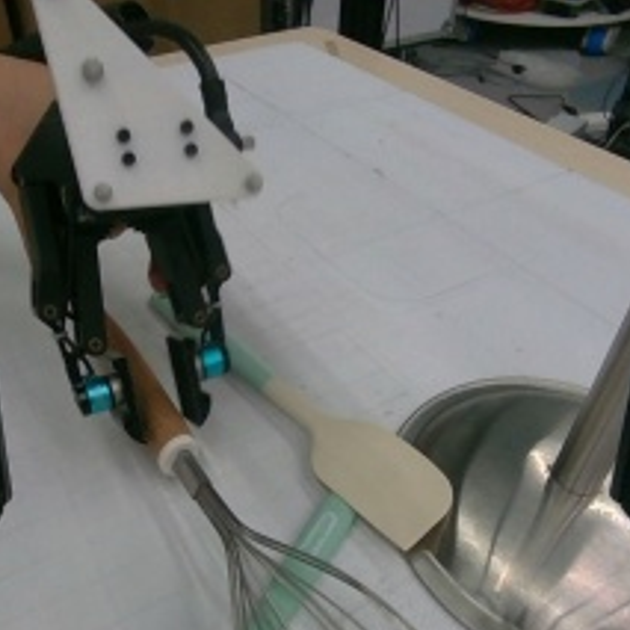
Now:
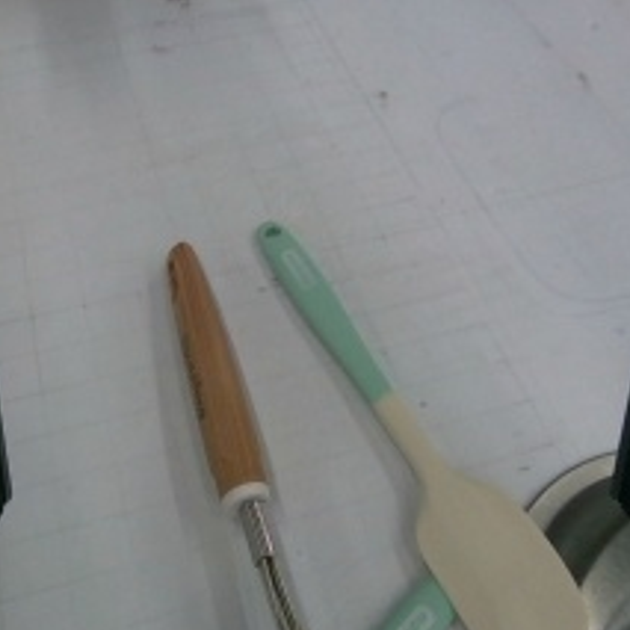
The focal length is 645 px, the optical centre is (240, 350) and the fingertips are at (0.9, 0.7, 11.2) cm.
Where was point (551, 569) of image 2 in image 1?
[420, 465]
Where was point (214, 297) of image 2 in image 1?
[126, 341]
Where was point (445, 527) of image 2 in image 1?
[333, 455]
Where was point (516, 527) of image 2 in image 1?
[389, 444]
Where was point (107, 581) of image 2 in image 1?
[69, 554]
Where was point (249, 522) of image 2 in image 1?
[183, 469]
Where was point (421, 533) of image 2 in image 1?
[316, 464]
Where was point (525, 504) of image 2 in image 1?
[394, 432]
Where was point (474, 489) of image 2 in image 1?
[352, 427]
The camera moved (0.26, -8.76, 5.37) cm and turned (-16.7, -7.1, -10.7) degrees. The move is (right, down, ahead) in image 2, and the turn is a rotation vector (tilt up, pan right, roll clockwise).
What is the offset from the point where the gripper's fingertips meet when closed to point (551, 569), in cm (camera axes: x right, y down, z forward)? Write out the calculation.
In image 1: (420, 465)
Lens distortion: small
Corrected for the turn = (420, 465) rotated by (16.7, 7.1, 10.7) degrees = (498, 317)
Disparity in y = 317 - 569 = -252 px
Pixels from centre = 317 - 350 = -33 px
Depth = (focal length × move down - pixels from centre × move ahead) / disparity = (645 × (-8.76) - (-33) × 5.37) / (-252) = (-5650.2 - (-177.21)) / (-252) = -5472.99 / (-252) = 21.7 cm
Right of the camera = (x - centre x) × depth / focal length = (551 - 240) × 21.7 / 645 = 10.5 cm
Down from the camera = (y - centre y) × depth / focal length = (569 - 350) × 21.7 / 645 = 7.4 cm
Offset = (right, down, depth) - fingertips = (10.5, 7.4, 21.7) - (0.9, 0.7, 11.2) = (9.6, 6.7, 10.5) cm
Between the fingers? no
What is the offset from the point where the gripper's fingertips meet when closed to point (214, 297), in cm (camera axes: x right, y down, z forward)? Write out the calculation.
In image 1: (126, 341)
Lens distortion: small
Corrected for the turn = (126, 341) rotated by (16.7, 7.1, 10.7) degrees = (225, 134)
Disparity in y = 134 - 297 = -163 px
Pixels from centre = 134 - 350 = -216 px
Depth = (focal length × move down - pixels from centre × move ahead) / disparity = (645 × (-8.76) - (-216) × 5.37) / (-163) = (-5650.2 - (-1159.92)) / (-163) = -4490.28 / (-163) = 27.5 cm
Right of the camera = (x - centre x) × depth / focal length = (214 - 240) × 27.5 / 645 = -1.1 cm
Down from the camera = (y - centre y) × depth / focal length = (297 - 350) × 27.5 / 645 = -2.3 cm
Offset = (right, down, depth) - fingertips = (-1.1, -2.3, 27.5) - (0.9, 0.7, 11.2) = (-2.0, -3.0, 16.3) cm
Between the fingers? no
